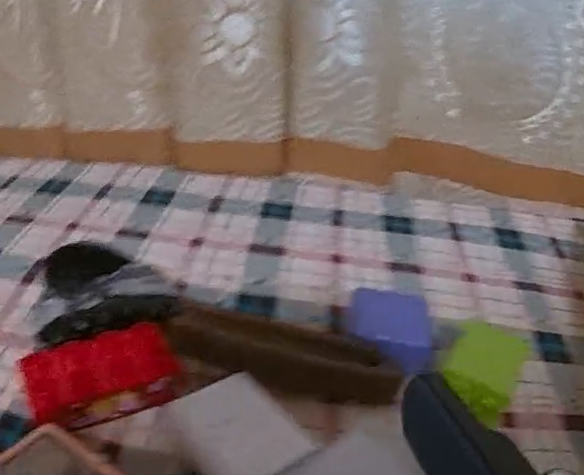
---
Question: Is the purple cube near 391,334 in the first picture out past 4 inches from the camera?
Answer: Yes

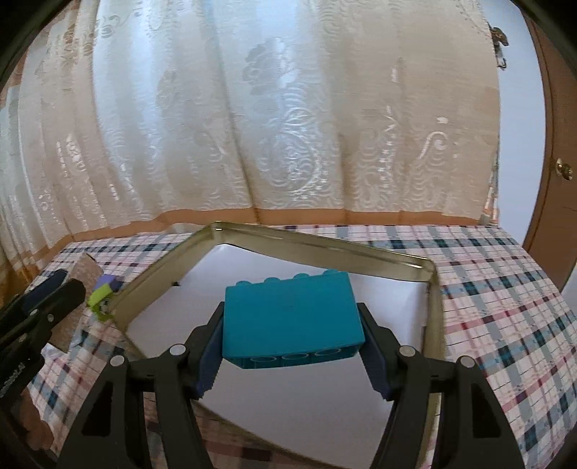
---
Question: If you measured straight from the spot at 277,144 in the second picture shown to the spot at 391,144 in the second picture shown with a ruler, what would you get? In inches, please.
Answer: Around 6.7 inches

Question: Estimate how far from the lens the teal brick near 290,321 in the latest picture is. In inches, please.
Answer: Around 3.7 inches

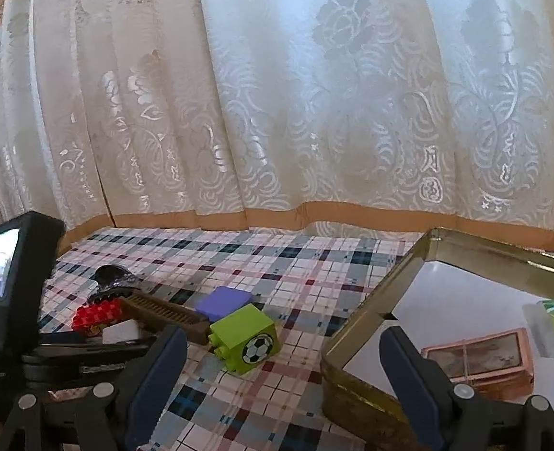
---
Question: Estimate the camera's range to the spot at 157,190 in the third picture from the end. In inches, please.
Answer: Around 14.4 inches

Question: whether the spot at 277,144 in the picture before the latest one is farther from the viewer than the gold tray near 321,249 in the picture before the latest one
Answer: Yes

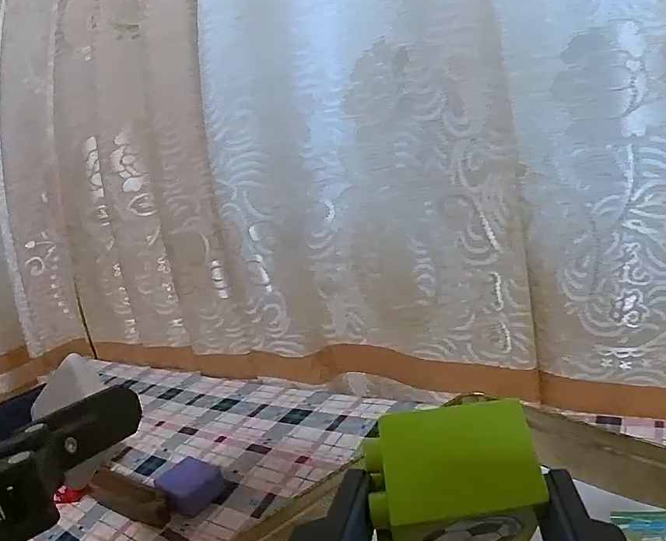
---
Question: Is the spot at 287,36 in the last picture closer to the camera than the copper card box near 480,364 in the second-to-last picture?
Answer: No

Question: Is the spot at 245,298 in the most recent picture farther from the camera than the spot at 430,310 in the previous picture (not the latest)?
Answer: Yes

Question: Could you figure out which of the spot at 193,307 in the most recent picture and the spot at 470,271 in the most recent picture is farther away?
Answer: The spot at 193,307 in the most recent picture

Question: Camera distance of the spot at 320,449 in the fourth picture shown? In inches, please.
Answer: Around 13.8 inches

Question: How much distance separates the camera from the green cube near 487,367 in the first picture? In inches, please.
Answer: Around 7.7 inches

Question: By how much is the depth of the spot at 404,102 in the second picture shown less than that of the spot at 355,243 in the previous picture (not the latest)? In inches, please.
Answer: 4.4 inches

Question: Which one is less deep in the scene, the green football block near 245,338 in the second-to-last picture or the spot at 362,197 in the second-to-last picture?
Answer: The green football block near 245,338 in the second-to-last picture

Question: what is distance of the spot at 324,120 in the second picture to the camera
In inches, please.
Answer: Around 10.5 inches

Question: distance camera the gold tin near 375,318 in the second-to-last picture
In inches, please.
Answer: Around 7.9 inches

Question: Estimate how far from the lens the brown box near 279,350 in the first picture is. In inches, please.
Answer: Around 7.9 inches

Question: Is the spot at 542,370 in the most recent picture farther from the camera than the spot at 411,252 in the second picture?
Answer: Yes

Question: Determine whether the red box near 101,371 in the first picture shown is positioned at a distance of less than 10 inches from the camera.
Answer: Yes

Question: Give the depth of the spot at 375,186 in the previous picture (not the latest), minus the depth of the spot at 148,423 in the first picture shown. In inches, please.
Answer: 6.1 inches

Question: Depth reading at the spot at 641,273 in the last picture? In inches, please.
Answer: Around 11.2 inches

